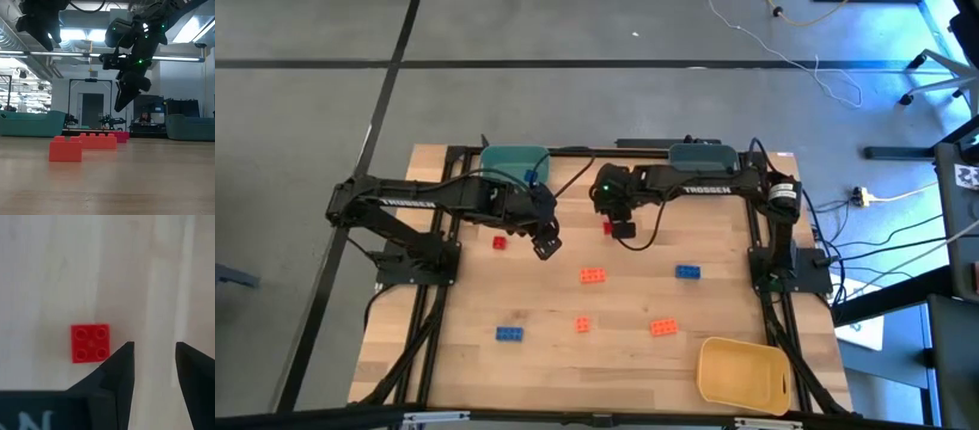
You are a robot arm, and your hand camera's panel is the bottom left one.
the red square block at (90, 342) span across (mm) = 30
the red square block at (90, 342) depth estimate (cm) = 15.9
